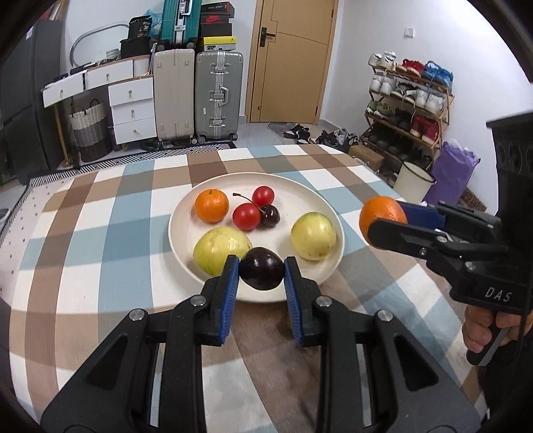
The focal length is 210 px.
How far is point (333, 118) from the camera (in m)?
3.07
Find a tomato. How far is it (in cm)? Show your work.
Location: (247, 215)
Edges: (235, 224), (258, 209)
Span in the image = √((258 - 235)² + (224 - 209)²) = 27 px
Physical span ≈ 4.0 cm
Depth = focal length · physical span / span in the image = 210 · 4.0 / 27 = 31.1 cm
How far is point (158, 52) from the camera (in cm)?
122.4
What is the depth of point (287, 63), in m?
2.53
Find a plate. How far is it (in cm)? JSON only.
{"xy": [295, 199], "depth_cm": 36.9}
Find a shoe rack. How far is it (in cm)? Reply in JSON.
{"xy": [415, 82], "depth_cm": 120.2}
